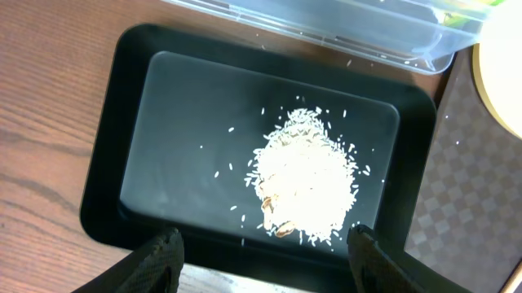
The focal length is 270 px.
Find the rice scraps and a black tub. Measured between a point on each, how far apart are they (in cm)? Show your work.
Rice scraps: pixel (310, 176), depth ≈ 25.4 cm
Black tub: pixel (107, 163), depth ≈ 23.1 cm
Gap across the image ≈ 18.2 cm
Depth gap = 25.4 - 23.1 = 2.3 cm
Distance = sqrt(gap across the image^2 + depth gap^2) = sqrt(18.2^2 + 2.3^2) = 18.3 cm
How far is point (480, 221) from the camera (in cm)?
25.7
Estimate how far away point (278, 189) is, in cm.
25.4
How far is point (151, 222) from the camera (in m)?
0.256
